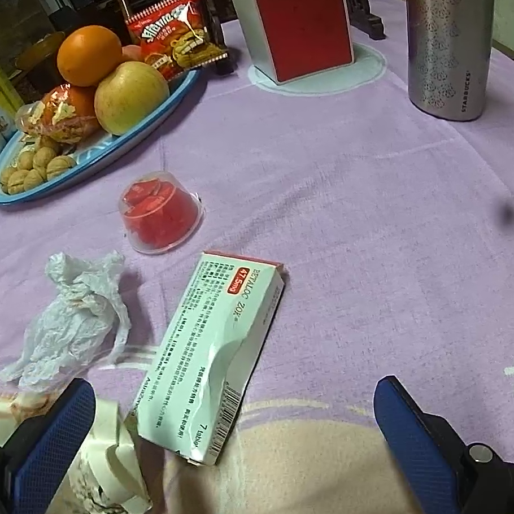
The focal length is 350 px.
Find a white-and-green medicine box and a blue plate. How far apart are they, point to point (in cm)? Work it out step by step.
White-and-green medicine box: at (212, 351), depth ≈ 15.3 cm
Blue plate: at (116, 148), depth ≈ 28.5 cm
Difference across the image ≈ 18.1 cm
Depth difference = 28.5 − 15.3 = 13.2 cm
Distance = √(difference across the image² + depth difference²) = √(18.1² + 13.2²) = 22.4 cm
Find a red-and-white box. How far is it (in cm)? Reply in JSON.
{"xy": [291, 12], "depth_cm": 24.8}
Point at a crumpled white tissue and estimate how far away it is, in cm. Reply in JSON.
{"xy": [77, 317], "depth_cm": 18.6}
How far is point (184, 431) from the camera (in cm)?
13.8
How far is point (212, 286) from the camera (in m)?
0.174
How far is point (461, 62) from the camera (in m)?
0.180
